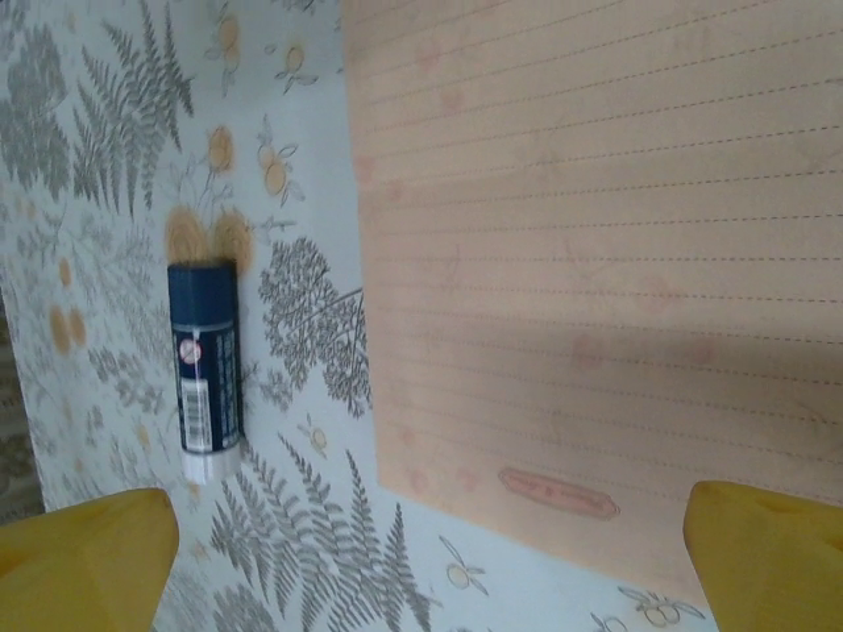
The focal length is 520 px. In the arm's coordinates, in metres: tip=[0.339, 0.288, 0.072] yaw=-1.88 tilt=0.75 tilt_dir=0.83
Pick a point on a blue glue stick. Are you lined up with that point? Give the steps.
Blue glue stick: at (207, 356)
Going straight down, the gripper lands at: (566, 423)
Gap right in the picture ≈ -0.148 m
Gap up in the picture ≈ 0.002 m
Picture right, in the arm's axes = (cos(yaw), sin(yaw)) = (cos(-1.88), sin(-1.88)) = (-0.304, -0.953)
Picture up, in the arm's axes = (-sin(yaw), cos(yaw)) = (0.953, -0.304)
Move = gap right × picture right + gap up × picture up = -0.148 × (-0.304, -0.953) + 0.002 × (0.953, -0.304) = (0.047, 0.140) m
Target = tip + move = (0.339, 0.288) + (0.047, 0.140) = (0.386, 0.428) m
Distance to move = √(0.047² + 0.140²) = 0.148 m
Lined up (within 0.02 m)? 0.148 ≥ 0.02, so no
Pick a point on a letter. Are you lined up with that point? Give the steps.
Letter: at (606, 265)
Going straight down, the gripper lands at: (566, 423)
Gap right in the picture ≈ 0.010 m
Gap up in the picture ≈ 0.042 m
Picture right, in the arm's axes = (cos(yaw), sin(yaw)) = (cos(-1.88), sin(-1.88)) = (-0.304, -0.953)
Picture up, in the arm's axes = (-sin(yaw), cos(yaw)) = (0.953, -0.304)
Move = gap right × picture right + gap up × picture up = 0.010 × (-0.304, -0.953) + 0.042 × (0.953, -0.304) = (0.037, -0.022) m
Target = tip + move = (0.339, 0.288) + (0.037, -0.022) = (0.376, 0.266) m
Distance to move = √(0.037² + (-0.022)²) = 0.043 m
Lined up (within 0.02 m)? 0.043 ≥ 0.02, so no
